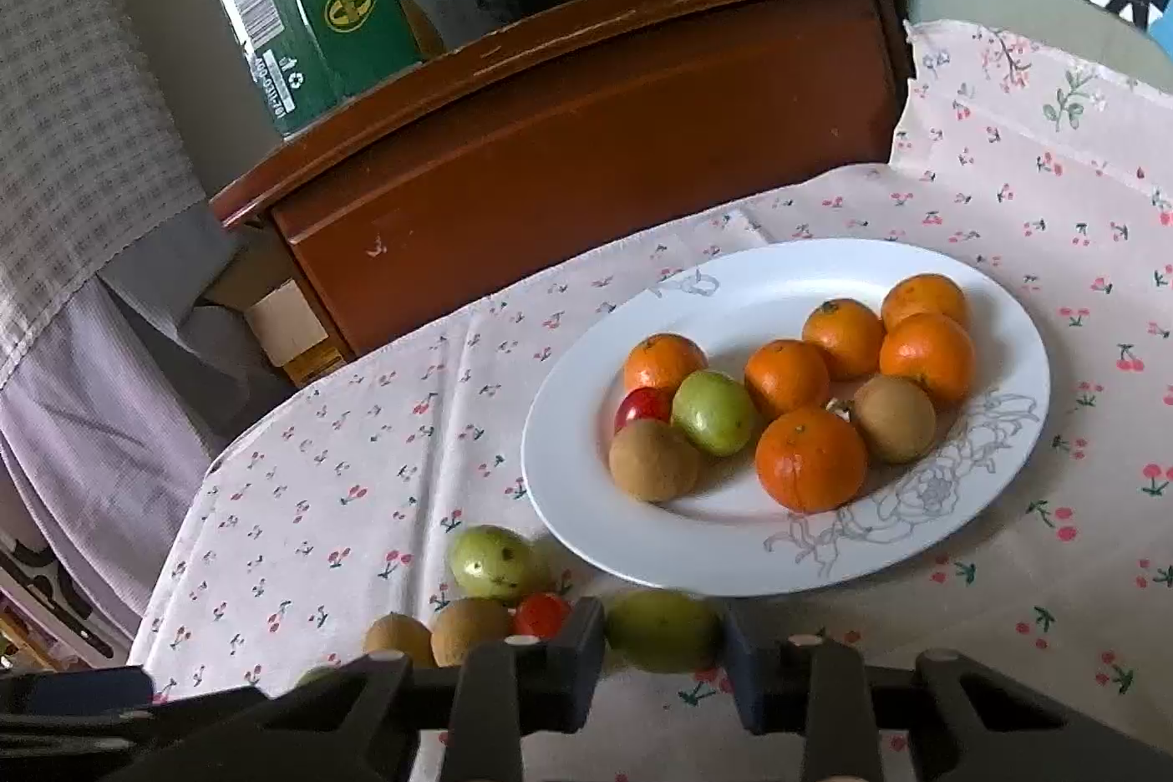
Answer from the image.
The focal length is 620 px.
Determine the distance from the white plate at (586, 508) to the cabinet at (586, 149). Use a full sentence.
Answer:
The real-world distance between the white plate and the cabinet is approximately 25.9 cm.
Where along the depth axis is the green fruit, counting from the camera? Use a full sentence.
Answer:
The photo places the green fruit at a depth of 13.4 cm.
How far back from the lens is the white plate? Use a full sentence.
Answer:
The estimated depth of the white plate from the camera is 21.1 cm.
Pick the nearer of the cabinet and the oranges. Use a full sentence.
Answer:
Out of the cabinet and the oranges, closest to the camera is the oranges.
